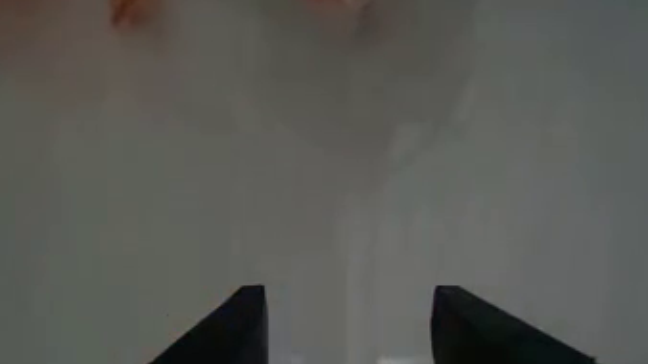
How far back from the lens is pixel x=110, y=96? About 29.2 centimeters
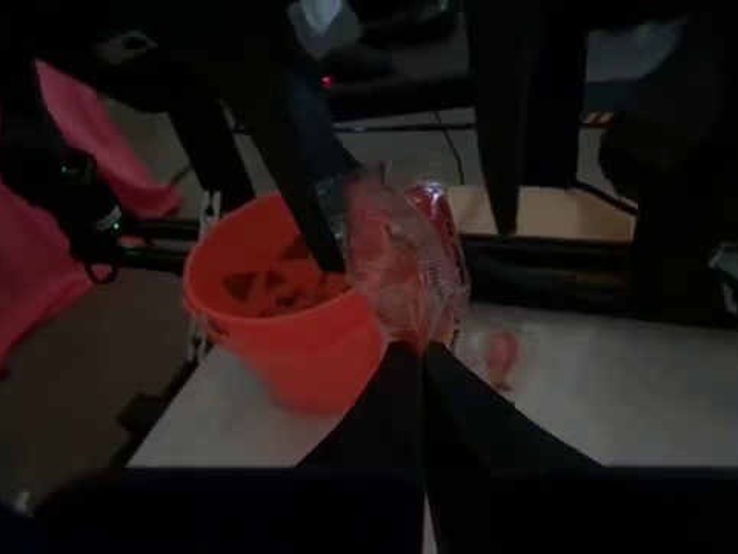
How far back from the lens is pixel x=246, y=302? About 39.1 centimeters
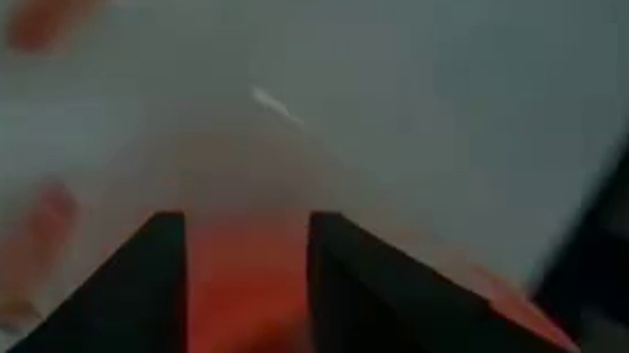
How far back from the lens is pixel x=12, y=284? About 27.6 centimeters
